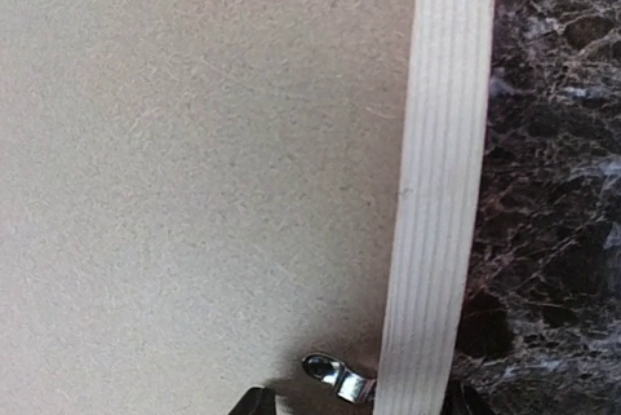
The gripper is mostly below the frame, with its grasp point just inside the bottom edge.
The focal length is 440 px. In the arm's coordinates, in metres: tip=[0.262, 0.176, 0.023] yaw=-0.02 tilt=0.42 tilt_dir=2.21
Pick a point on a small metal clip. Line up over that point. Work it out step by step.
Small metal clip: at (325, 369)
Spot straight below the gripper: (367, 393)
Gap right in the picture ≈ -0.010 m
Gap up in the picture ≈ 0.006 m
Picture right, in the arm's axes = (cos(yaw), sin(yaw)) = (cos(-0.02), sin(-0.02)) = (1.000, -0.020)
Picture up, in the arm's axes = (-sin(yaw), cos(yaw)) = (0.020, 1.000)
Move = gap right · picture right + gap up · picture up = -0.010 · (1.000, -0.020) + 0.006 · (0.020, 1.000) = (-0.010, 0.006) m
Goal = tip + move = (0.262, 0.176) + (-0.010, 0.006) = (0.252, 0.182) m
Distance to move = √((-0.010)² + 0.006²) = 0.012 m
Lined up before moving (within 0.02 m)? 0.012 < 0.02, so yes
